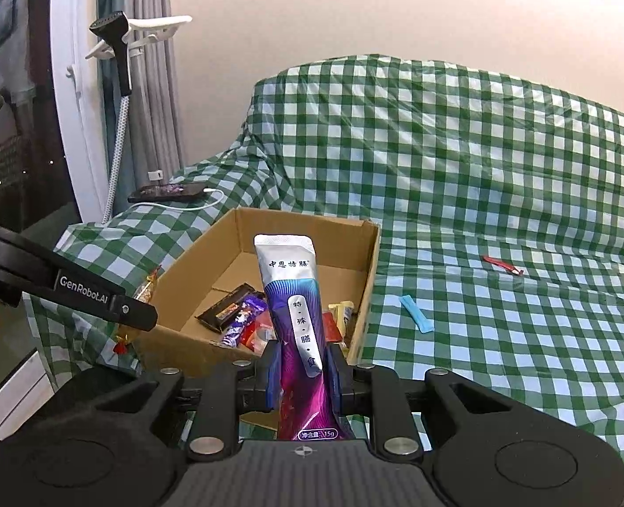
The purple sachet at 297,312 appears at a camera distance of 13.1 centimeters.
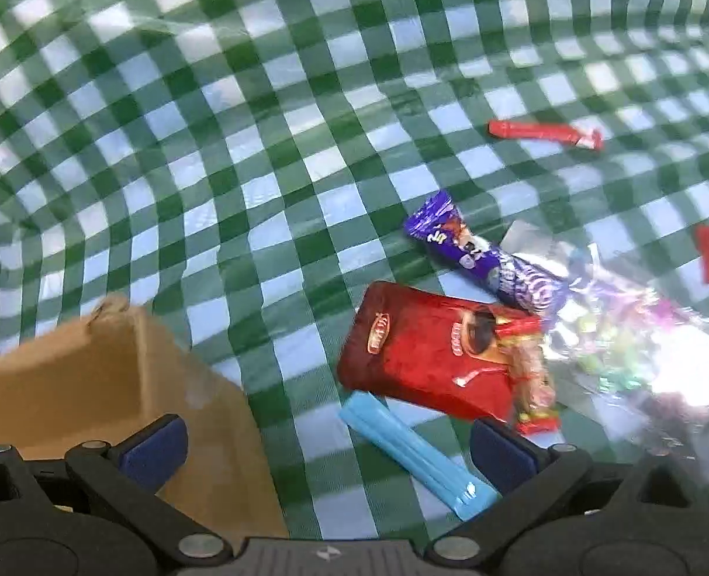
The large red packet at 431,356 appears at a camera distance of 26.2 centimeters.
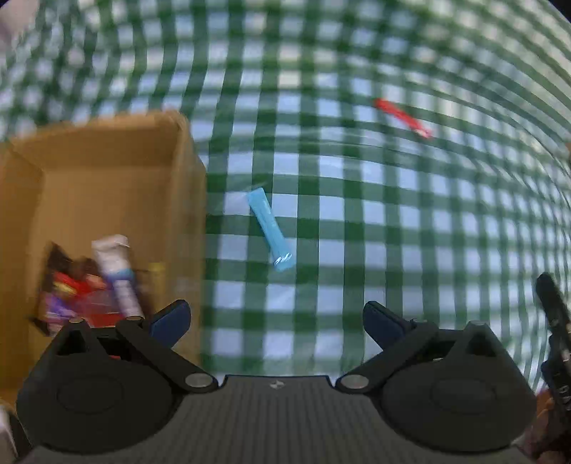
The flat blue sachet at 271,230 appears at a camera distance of 32.6 centimeters.
